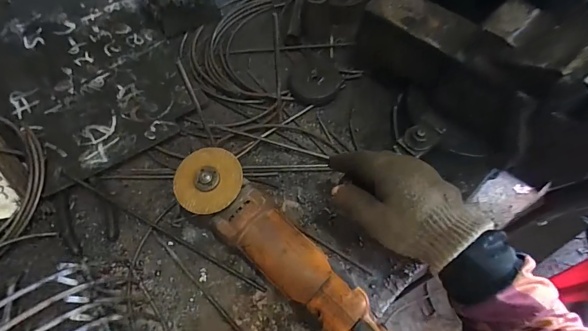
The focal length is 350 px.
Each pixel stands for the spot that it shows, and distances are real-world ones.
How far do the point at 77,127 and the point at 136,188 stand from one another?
132 millimetres

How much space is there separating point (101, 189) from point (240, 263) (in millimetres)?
218

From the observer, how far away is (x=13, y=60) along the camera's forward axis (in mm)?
564

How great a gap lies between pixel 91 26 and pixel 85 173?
0.953 ft

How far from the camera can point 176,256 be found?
442mm

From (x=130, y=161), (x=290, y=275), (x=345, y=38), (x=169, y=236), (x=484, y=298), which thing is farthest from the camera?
(x=345, y=38)

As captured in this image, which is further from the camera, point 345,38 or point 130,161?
point 345,38

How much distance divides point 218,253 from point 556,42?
0.427 m

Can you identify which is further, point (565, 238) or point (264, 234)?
point (565, 238)

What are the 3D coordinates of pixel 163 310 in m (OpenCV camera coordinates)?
(-0.153, 0.170, 0.411)

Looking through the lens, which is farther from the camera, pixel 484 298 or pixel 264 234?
pixel 264 234

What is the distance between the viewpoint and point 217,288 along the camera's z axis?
0.424 meters

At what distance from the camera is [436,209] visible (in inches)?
12.00

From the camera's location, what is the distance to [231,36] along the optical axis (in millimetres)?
604

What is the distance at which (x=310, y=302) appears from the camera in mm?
355

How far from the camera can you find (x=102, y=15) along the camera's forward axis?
615 millimetres

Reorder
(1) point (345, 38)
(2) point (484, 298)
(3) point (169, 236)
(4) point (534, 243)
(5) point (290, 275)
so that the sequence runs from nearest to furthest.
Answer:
1. (2) point (484, 298)
2. (5) point (290, 275)
3. (3) point (169, 236)
4. (1) point (345, 38)
5. (4) point (534, 243)

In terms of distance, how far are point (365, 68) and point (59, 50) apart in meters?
0.499

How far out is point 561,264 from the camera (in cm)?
123.6

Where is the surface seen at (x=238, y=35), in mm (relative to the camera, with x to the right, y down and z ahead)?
(-96, -225, 607)

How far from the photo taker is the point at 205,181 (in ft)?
1.266

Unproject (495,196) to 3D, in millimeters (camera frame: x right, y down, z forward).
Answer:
(810, 126, 1412)

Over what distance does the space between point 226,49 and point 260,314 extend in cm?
41.4
